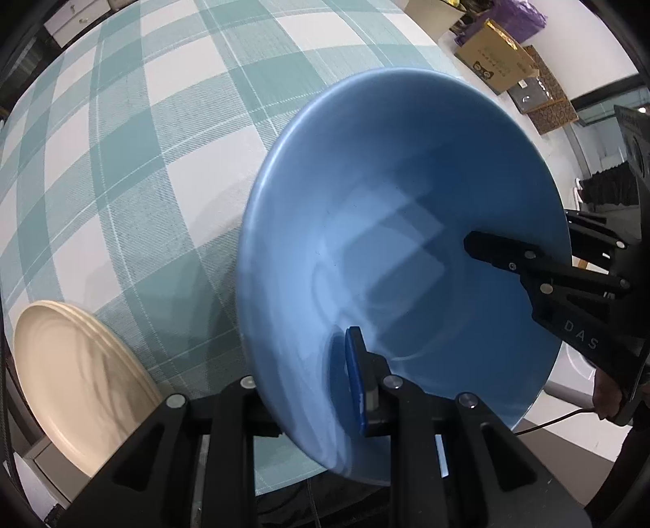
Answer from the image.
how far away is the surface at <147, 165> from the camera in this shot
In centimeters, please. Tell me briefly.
The surface at <147, 165> sits about 15.5 cm away.
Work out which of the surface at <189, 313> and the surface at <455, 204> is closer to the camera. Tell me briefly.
The nearer one is the surface at <455, 204>.
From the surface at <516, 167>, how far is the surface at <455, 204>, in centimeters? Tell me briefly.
Close to 5.0 cm.
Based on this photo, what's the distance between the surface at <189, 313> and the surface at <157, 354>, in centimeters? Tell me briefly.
Roughly 4.9 cm.
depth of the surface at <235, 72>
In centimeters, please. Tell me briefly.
It's 16.8 cm away.
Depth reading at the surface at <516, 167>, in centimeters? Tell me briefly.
10.3 cm from the camera.
